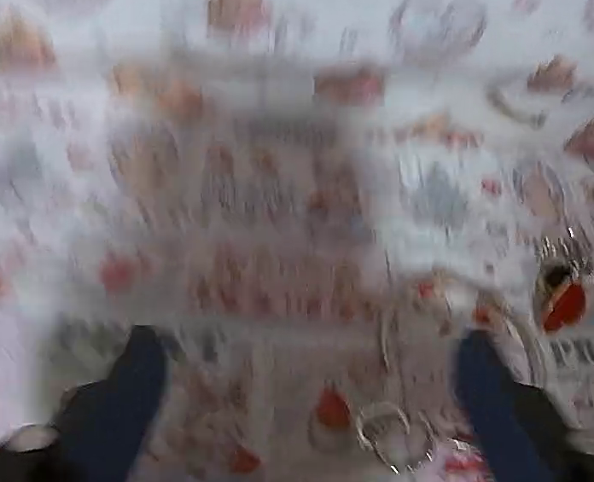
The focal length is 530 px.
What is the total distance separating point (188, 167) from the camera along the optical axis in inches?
7.73

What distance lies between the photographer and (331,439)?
0.492 feet

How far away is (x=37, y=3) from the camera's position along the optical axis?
0.15 metres

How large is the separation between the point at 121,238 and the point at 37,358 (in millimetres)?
52

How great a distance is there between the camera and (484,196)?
214mm

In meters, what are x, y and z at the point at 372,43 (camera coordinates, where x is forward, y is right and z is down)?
(0.180, 0.027, -0.072)

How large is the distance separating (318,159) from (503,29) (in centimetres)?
8.9

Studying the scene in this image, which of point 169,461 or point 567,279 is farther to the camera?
point 567,279

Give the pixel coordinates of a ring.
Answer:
(388,433)

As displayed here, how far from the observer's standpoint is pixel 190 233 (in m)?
0.18

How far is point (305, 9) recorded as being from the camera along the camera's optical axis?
16.6 cm

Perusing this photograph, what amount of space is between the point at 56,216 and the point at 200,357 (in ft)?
0.25

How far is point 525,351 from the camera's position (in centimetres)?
17.8

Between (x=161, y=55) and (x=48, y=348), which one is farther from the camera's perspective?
(x=161, y=55)

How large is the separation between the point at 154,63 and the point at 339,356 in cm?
12.6

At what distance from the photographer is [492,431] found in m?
0.09

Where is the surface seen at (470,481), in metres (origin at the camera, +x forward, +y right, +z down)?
(0.149, 0.055, 0.078)

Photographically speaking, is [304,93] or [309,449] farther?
[304,93]
